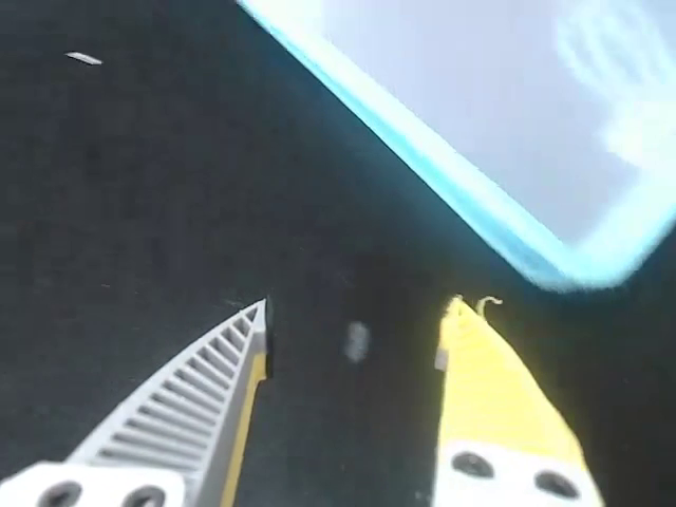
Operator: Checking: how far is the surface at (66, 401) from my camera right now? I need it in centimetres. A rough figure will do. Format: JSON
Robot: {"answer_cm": 20}
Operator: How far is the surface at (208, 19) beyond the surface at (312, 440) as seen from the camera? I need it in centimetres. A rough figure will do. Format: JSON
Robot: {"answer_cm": 4}
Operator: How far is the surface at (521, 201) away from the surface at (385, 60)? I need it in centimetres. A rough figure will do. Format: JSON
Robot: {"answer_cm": 9}
